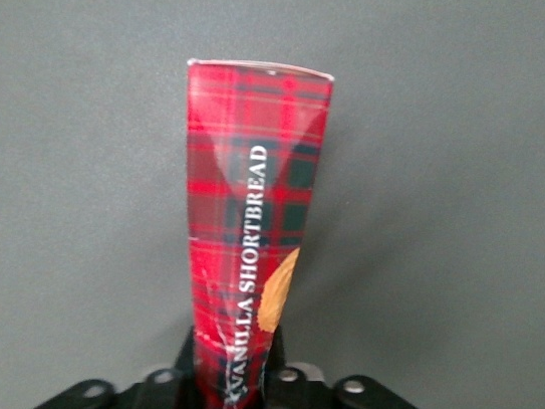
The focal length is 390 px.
How far is the spot at (482, 104) to the spot at (419, 1) (inches)? Answer in JSON.
Answer:
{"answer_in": 2.5}
Estimate the camera's range to the spot at (460, 359). In inches, please. Answer in JSON.
Answer:
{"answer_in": 9.2}
Given 5.8 in, is the spot at (369, 235) nearer the camera than that? Answer in JSON.
Answer:
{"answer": false}
How far does the spot at (4, 289) lie from the point of view of this shot (inches)? Answer in JSON.
Answer:
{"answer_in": 8.4}
Report the point-to-point distance between the spot at (4, 289) and the spot at (458, 214). In inches, please. Answer in JSON.
Answer:
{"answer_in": 10.3}
I'd like the distance from the camera to the spot at (419, 1). In inches, please. Answer in JSON.
Answer:
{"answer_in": 8.2}
What's the range from the camera to the spot at (482, 104) (inches)? Answer in JSON.
Answer:
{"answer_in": 8.5}
depth from camera for the spot at (133, 107)
In inches, please. Answer in JSON.
Answer:
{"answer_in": 8.2}
